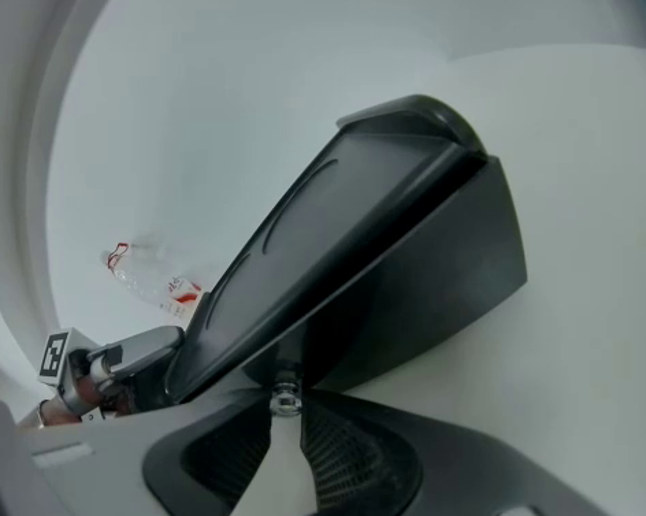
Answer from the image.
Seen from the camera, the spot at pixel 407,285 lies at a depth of 0.07 m.
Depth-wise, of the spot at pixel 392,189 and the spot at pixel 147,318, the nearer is the spot at pixel 392,189.
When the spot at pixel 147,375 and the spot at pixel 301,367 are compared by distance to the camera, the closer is the spot at pixel 301,367.
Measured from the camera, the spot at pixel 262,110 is 0.28 m away.
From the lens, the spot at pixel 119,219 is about 0.31 m away.
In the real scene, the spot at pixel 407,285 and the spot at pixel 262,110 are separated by 0.34 m, point to point.
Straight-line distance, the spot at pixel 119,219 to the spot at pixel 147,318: 0.31 m.
